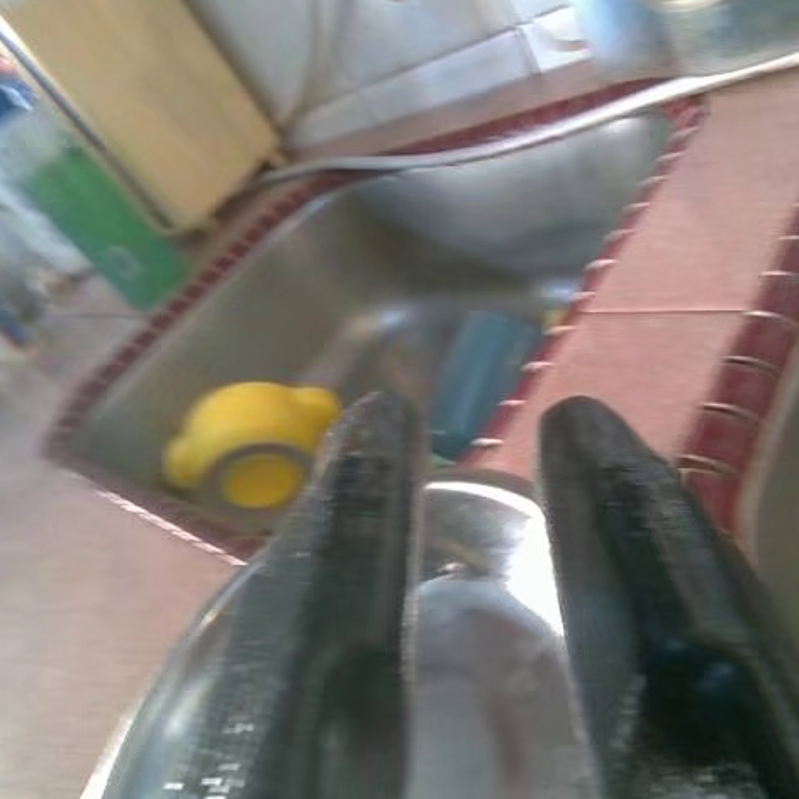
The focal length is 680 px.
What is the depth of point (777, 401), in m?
0.198
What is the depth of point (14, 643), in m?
0.299
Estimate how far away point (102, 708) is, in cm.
23.8
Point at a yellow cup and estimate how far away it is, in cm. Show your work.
Pixel: (248, 446)
Endpoints: (183, 417), (311, 457)
Span in the image = sqrt((311 - 183)^2 + (457 - 417)^2) = 134 px
Real span ≈ 10.5 cm
Depth = focal length * real span / span in the image = 680 * 10.5 / 134 = 53.3 cm
